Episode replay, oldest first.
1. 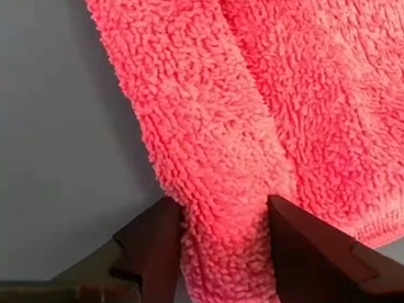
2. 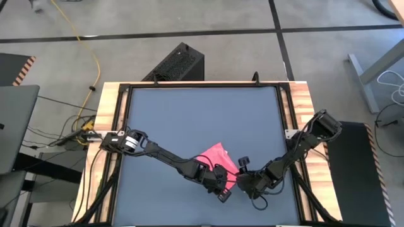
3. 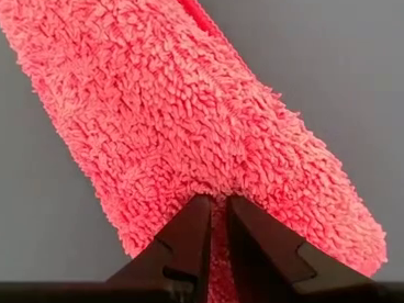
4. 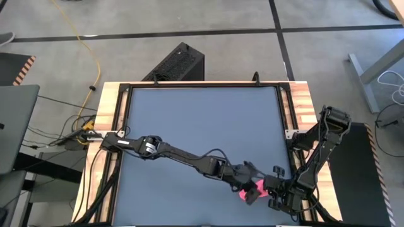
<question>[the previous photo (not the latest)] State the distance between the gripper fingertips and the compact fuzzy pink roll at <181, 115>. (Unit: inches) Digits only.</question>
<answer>1.2</answer>
